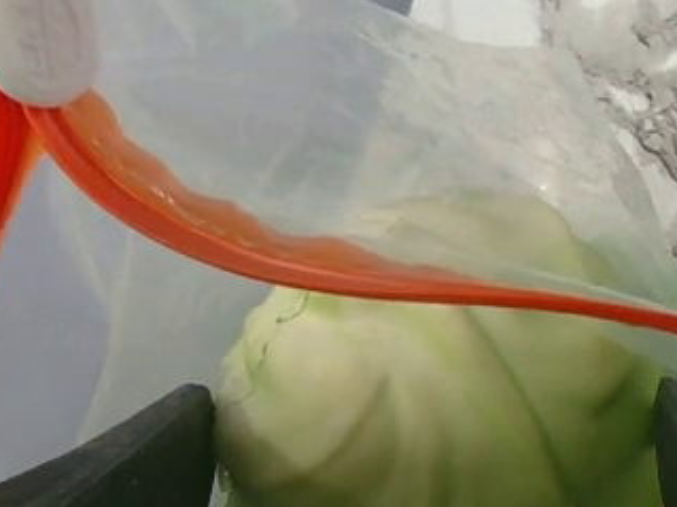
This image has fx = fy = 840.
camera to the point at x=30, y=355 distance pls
22.1 inches
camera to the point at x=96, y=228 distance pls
21.6 inches
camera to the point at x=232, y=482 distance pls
5.5 inches
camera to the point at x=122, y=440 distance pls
4.7 inches
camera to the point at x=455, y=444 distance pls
4.9 inches
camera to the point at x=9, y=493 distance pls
4.0 inches
